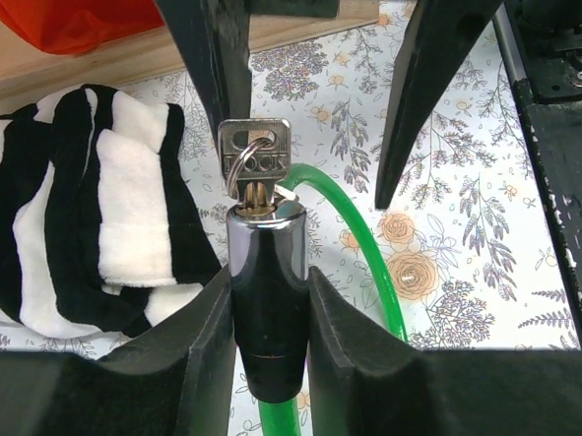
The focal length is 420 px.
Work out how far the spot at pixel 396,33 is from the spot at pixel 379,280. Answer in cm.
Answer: approximately 28.6 centimetres
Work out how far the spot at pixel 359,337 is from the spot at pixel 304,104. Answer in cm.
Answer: approximately 37.4 centimetres
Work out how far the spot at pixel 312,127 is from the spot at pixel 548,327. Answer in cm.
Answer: approximately 25.9 centimetres
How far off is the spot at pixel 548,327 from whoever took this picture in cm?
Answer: approximately 30.3 centimetres
